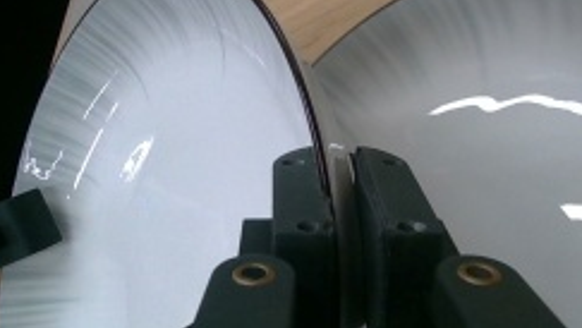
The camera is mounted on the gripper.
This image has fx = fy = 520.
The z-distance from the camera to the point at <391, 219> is 3.1 inches.
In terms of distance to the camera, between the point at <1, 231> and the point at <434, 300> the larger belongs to the point at <1, 231>.
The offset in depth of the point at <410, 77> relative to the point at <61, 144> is -1.2 inches.
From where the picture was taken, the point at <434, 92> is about 7.0 inches away.
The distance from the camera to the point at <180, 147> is 7.2 inches.
